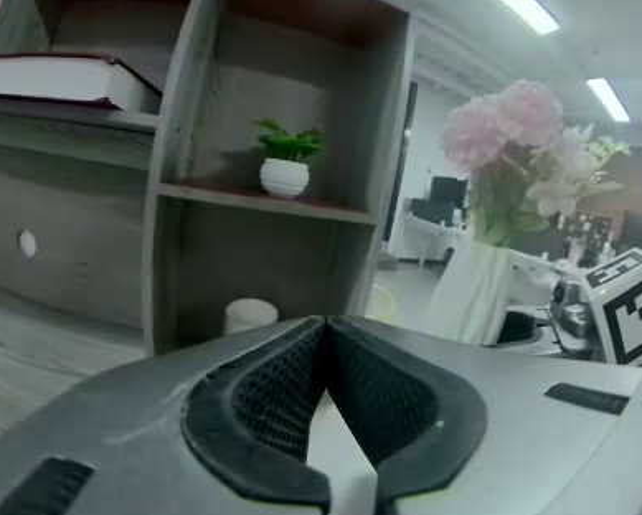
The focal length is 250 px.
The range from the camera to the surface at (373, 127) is 31 cm.
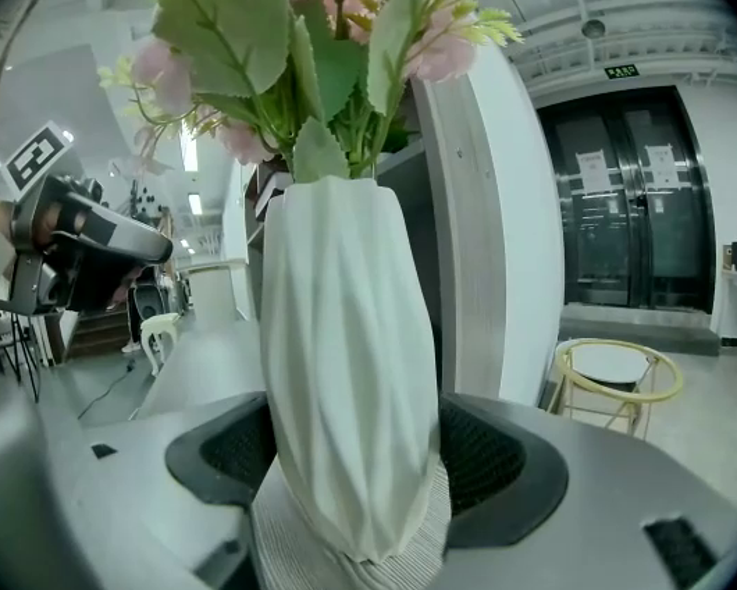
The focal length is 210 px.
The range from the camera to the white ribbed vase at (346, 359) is 6 cm.
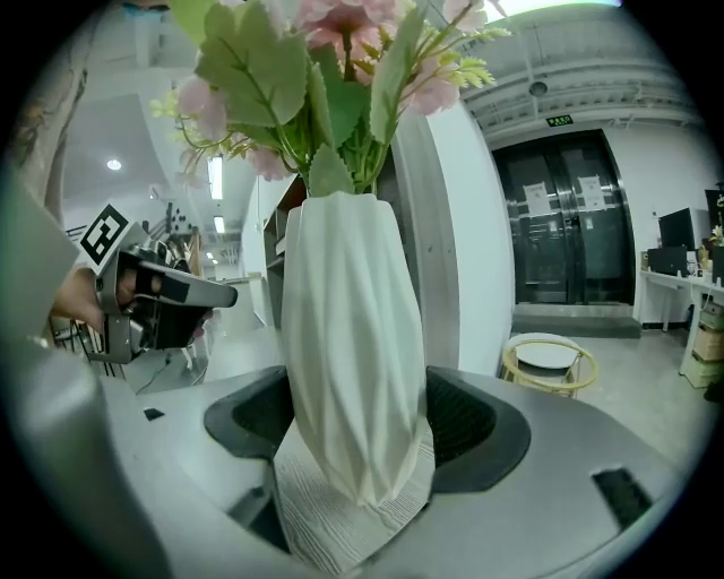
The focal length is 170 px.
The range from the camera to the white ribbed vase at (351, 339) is 6 cm.
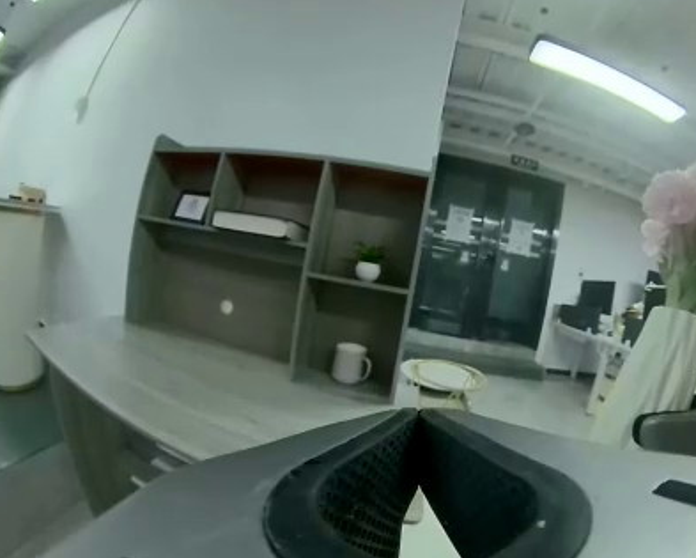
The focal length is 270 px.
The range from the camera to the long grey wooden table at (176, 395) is 51 cm.
